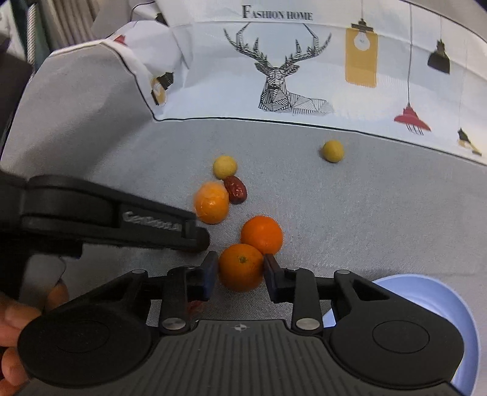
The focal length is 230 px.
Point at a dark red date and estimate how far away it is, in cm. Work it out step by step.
Position in the image: (235, 189)
Edge pixels: (231, 176), (241, 203)
Apparent size = √((241 − 231)² + (203 − 176)²) = 29 px
Real size ≈ 3.1 cm
Distance = focal length × real size / apparent size = 230 × 3.1 / 29 = 24.6 cm
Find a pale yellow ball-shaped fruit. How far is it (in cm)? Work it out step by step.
Position in the image: (224, 167)
Edge pixels: (214, 175), (234, 159)
Apparent size = √((234 − 214)² + (175 − 159)²) = 26 px
Real size ≈ 2.9 cm
Distance = focal length × real size / apparent size = 230 × 2.9 / 26 = 25.7 cm
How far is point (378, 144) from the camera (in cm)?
27.7
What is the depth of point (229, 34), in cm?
33.3
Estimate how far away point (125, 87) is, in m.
0.276
